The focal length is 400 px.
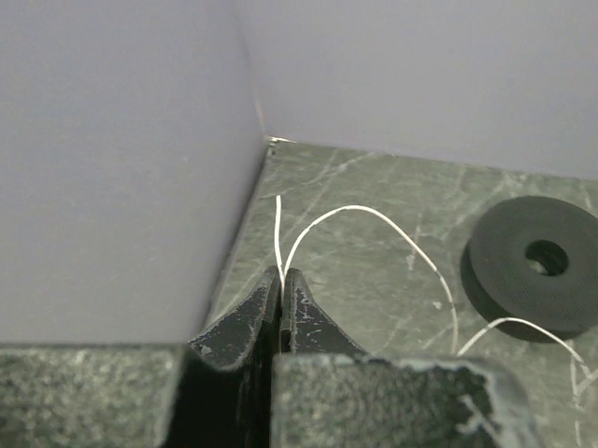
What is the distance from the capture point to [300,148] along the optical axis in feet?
2.534

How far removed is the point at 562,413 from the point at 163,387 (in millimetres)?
623

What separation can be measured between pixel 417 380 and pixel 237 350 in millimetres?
50

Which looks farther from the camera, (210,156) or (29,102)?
(210,156)

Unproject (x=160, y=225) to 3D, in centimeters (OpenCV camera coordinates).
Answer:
(-16.8, 0.2, 49.1)

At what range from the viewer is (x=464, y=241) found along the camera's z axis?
63.5 cm

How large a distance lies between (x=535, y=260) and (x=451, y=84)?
0.285 metres

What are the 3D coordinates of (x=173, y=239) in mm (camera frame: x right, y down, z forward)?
(-163, 20, 524)

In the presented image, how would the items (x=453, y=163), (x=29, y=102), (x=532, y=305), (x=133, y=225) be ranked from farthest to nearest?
(x=453, y=163)
(x=532, y=305)
(x=133, y=225)
(x=29, y=102)

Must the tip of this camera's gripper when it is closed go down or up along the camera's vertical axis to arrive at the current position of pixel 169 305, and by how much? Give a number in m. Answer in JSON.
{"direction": "down", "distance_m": 0.091}

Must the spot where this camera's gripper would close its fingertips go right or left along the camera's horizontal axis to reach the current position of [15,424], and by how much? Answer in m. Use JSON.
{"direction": "left", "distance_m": 0.017}

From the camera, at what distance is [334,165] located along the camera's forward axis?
29.20 inches

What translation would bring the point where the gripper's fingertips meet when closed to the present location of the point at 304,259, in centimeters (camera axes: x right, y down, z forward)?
(1.3, 3.8, 50.3)

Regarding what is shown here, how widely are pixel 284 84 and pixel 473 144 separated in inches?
13.21

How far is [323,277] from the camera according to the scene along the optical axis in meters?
0.632

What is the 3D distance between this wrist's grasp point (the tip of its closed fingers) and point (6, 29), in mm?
277

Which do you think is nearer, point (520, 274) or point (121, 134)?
point (121, 134)

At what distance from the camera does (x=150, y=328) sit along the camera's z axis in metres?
0.504

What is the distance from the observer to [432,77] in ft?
1.961

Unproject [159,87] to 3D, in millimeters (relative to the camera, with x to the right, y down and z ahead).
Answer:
(-154, -151, 447)

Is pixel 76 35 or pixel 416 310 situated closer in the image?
pixel 76 35

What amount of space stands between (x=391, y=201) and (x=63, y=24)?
0.520 meters

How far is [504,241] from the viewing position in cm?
55.6

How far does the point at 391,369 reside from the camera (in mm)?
33

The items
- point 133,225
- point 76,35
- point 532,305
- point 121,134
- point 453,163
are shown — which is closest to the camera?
point 76,35

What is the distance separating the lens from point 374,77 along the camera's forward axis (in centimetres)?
62.5

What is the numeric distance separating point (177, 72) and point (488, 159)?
52.4 centimetres
